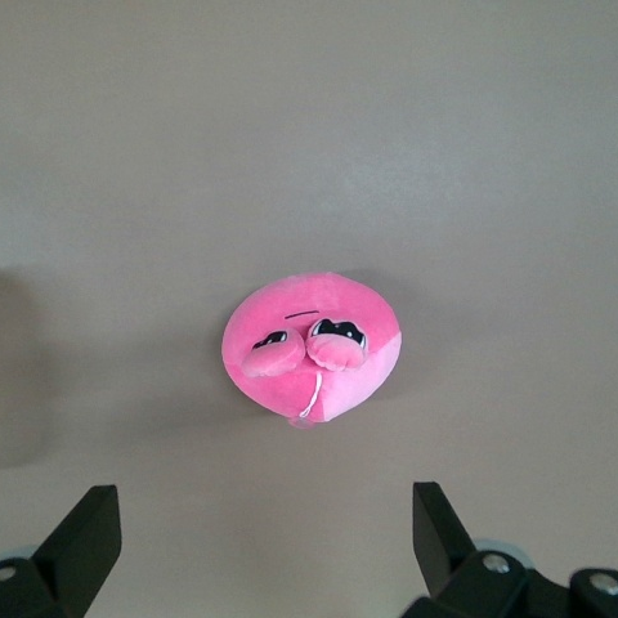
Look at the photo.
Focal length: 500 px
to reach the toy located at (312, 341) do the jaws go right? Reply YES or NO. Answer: YES.
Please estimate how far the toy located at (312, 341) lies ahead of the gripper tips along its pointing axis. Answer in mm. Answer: 275 millimeters.
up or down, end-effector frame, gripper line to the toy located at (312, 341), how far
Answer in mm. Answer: Up: 1 millimeter.
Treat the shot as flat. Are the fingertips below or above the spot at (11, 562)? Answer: In the shot, the fingertips are above the spot at (11, 562).
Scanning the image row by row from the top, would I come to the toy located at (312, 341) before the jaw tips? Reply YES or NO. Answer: YES.
